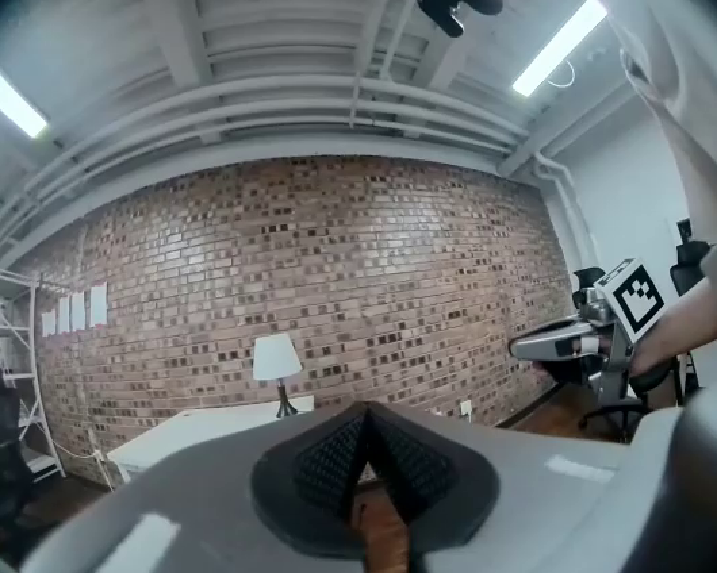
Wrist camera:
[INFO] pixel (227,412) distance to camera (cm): 84.6
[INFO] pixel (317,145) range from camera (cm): 143.1
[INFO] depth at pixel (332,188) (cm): 136.7
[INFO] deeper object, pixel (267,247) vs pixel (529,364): pixel (529,364)
